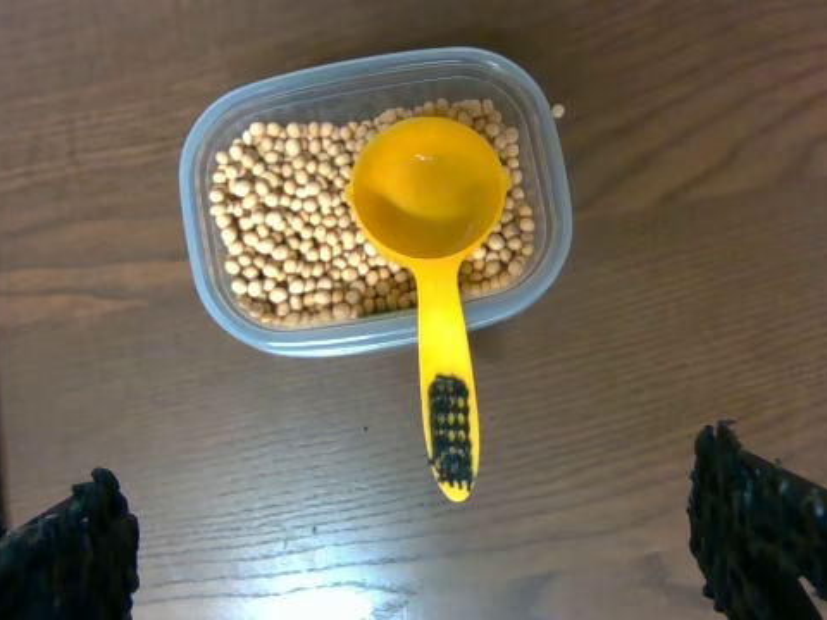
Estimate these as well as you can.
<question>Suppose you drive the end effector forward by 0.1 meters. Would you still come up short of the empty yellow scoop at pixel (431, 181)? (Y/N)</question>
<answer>Y</answer>
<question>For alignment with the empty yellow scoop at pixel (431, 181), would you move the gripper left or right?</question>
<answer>Right</answer>
